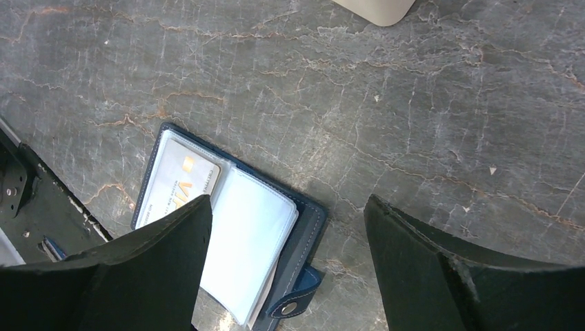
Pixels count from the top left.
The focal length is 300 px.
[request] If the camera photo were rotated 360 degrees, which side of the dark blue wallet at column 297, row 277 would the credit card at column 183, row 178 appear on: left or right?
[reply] Left.
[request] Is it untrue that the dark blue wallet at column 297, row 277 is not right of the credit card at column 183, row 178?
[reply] Yes.
